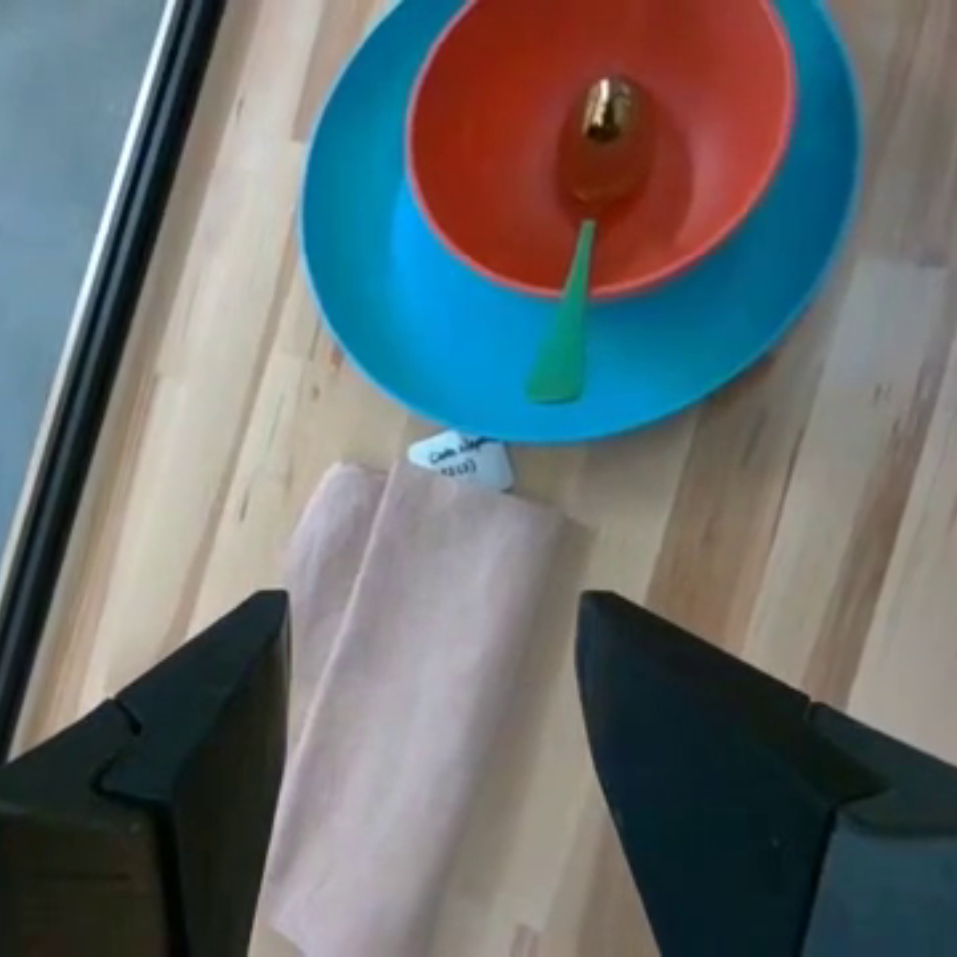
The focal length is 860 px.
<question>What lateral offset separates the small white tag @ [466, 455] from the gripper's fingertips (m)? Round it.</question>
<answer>0.03 meters right, approximately.</answer>
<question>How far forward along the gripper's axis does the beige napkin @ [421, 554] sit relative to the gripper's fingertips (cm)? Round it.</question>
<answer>The beige napkin @ [421, 554] is 28 centimeters ahead.</answer>
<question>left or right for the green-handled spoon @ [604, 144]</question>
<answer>The answer is right.</answer>
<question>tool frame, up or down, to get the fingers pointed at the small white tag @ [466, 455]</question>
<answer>For pointing at the small white tag @ [466, 455], the required vertical shift in the gripper frame is down.</answer>
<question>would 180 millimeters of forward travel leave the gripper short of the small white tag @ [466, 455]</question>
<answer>yes</answer>
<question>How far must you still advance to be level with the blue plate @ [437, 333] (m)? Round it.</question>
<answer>I'd say 0.33 meters.</answer>
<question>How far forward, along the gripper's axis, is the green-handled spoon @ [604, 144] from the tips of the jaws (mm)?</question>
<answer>Roughly 320 millimeters ahead of the tips.</answer>
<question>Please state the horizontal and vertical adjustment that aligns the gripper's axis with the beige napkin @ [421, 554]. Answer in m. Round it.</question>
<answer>The sideways and vertical offset from the gripper's axis to the beige napkin @ [421, 554] is 0.01 meters right and 0.12 meters down.</answer>
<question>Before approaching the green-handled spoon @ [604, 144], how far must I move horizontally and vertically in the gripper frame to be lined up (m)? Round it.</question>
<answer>Move the gripper 0.09 meters right and 0.07 meters up.</answer>
